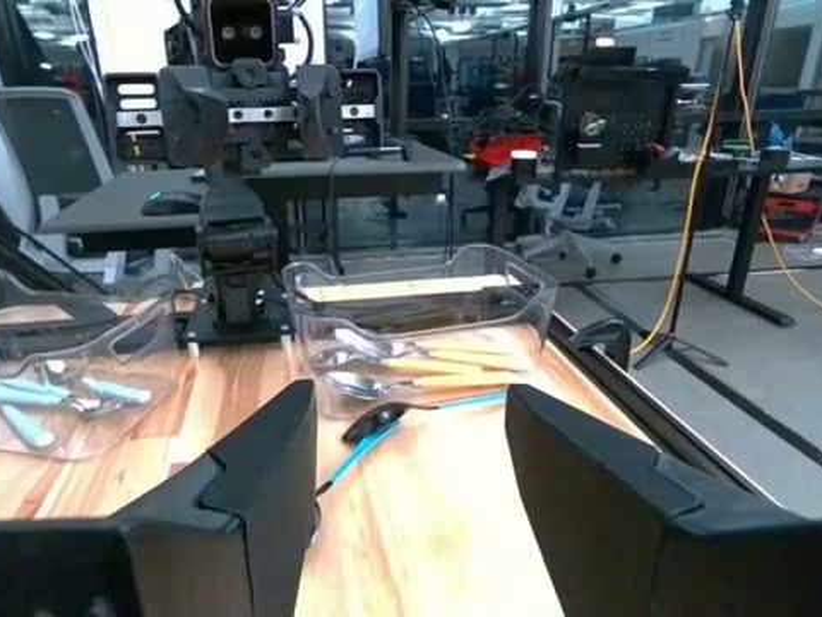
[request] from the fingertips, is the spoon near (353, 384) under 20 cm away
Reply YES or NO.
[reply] NO
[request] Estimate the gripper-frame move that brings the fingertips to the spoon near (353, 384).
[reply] 3.1 cm left, 20.5 cm down, 38.3 cm forward
